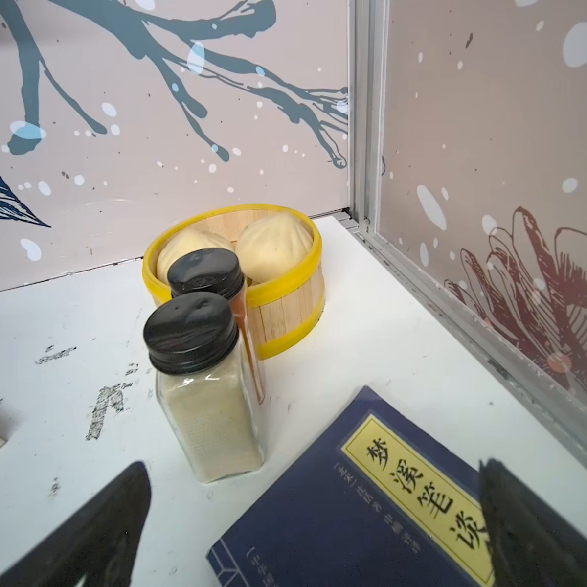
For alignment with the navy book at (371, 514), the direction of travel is right.
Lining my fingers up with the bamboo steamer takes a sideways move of 1.0 in to the left.
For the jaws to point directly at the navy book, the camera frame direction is down.
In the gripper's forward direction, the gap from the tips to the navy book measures 1.8 in.
